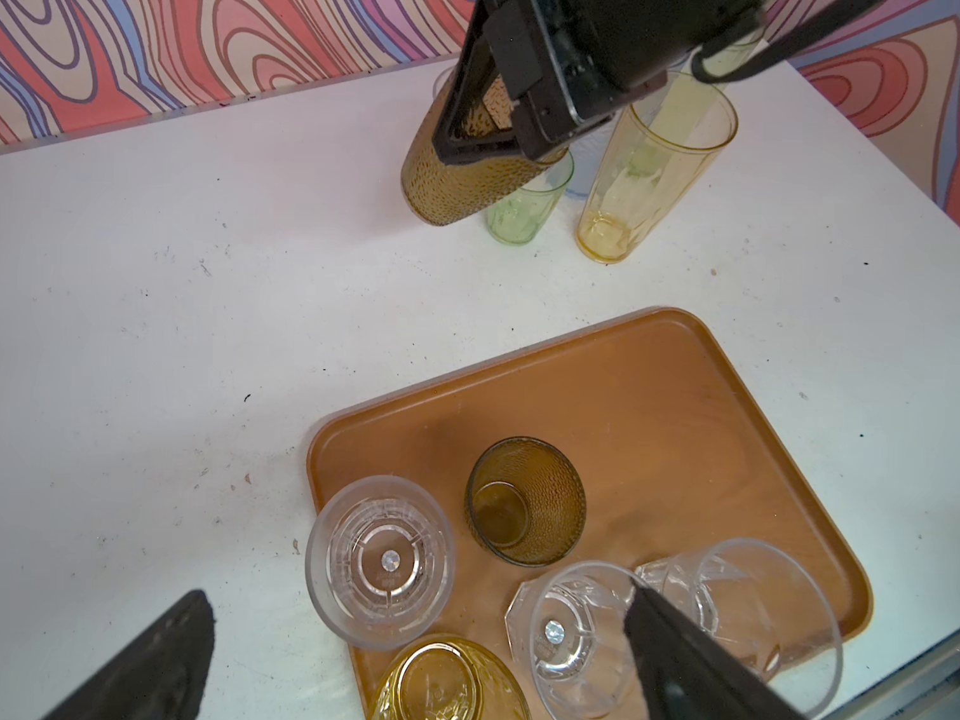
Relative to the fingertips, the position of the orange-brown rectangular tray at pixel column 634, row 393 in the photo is higher.
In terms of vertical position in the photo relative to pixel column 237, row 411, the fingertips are further down.
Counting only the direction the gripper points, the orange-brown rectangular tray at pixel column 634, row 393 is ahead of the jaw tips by 27 centimetres.
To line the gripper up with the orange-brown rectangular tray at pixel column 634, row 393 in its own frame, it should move 20 centimetres to the right and 10 centimetres down.
